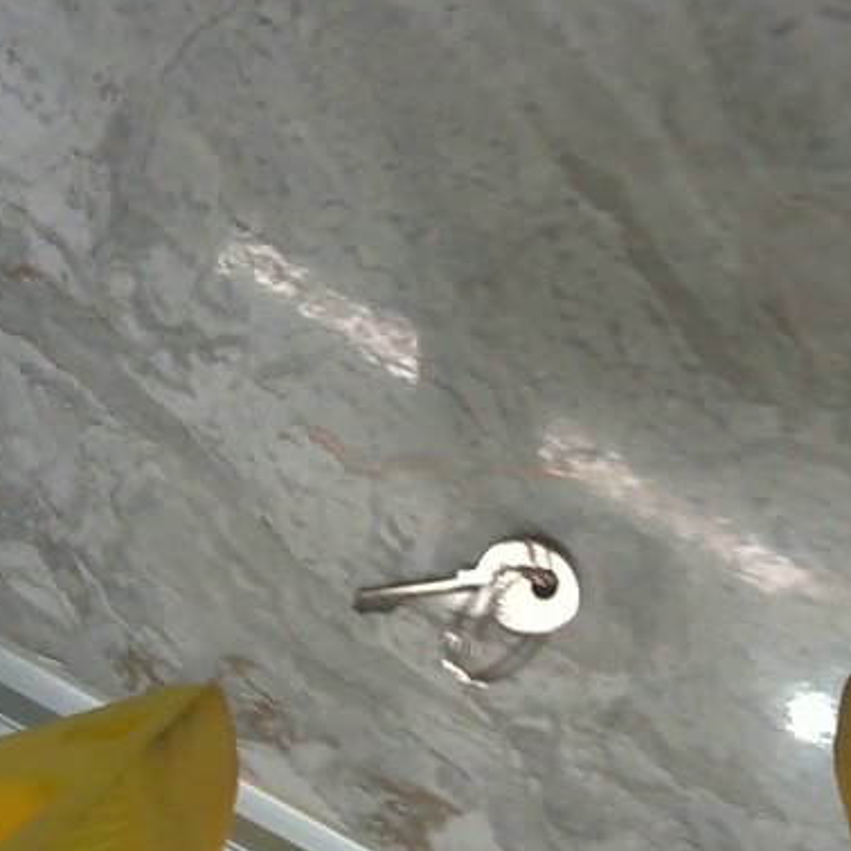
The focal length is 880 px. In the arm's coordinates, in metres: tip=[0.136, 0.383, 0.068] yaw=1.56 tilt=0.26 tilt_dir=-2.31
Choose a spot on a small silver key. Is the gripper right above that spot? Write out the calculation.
Small silver key: at (491, 588)
Going straight down, the gripper lands at: (596, 528)
Error right in the picture ≈ -0.018 m
Error up in the picture ≈ -0.012 m
Picture right, in the arm's axes = (cos(yaw), sin(yaw)) = (cos(1.56), sin(1.56)) = (0.011, 1.000)
Picture up, in the arm's axes = (-sin(yaw), cos(yaw)) = (-1.000, 0.011)
Move = error right × picture right + error up × picture up = -0.018 × (0.011, 1.000) + (-0.012) × (-1.000, 0.011) = (0.012, -0.018) m
Target = tip + move = (0.136, 0.383) + (0.012, -0.018) = (0.148, 0.365) m
Distance to move = √(0.012² + (-0.018)²) = 0.022 m
Lined up (within 0.02 m)? 0.022 ≥ 0.02, so no
